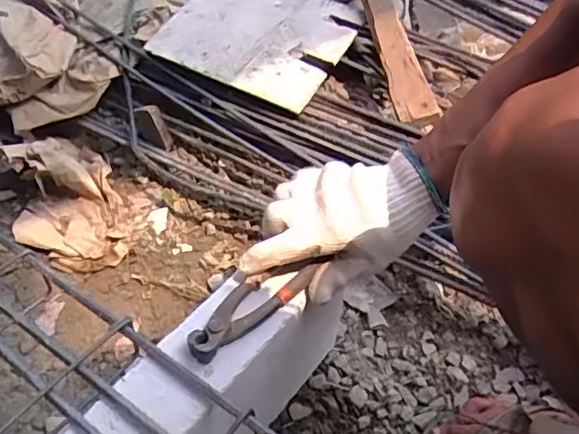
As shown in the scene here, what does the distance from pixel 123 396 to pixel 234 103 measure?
0.497 meters

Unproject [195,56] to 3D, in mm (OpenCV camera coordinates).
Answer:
(-149, -253, 850)

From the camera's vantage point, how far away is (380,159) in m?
0.760

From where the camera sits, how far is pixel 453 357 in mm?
689

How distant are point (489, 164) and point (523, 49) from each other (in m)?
0.245

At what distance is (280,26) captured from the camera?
0.878m

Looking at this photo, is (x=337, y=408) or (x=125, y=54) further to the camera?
(x=125, y=54)

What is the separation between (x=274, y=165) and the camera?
82.2cm

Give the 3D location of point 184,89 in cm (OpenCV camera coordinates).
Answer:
(-16.7, -20.4, 86.1)

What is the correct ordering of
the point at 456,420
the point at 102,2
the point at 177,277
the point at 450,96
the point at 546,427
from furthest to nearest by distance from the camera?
the point at 102,2, the point at 450,96, the point at 177,277, the point at 456,420, the point at 546,427

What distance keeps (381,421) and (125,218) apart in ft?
1.514

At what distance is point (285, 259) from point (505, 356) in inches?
14.14

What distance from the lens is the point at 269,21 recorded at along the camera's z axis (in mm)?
884

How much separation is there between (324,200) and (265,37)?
0.459m

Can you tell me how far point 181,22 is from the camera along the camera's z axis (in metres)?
0.891

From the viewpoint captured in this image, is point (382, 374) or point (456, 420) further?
point (382, 374)

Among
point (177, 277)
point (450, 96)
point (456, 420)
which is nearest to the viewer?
point (456, 420)

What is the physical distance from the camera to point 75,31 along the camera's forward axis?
3.113 ft

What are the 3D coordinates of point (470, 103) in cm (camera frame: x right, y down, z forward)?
(16.4, -10.3, 49.5)

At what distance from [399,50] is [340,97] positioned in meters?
0.128

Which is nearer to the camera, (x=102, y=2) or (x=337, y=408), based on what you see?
(x=337, y=408)

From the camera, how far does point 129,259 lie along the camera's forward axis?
785mm

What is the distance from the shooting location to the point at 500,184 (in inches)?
11.50
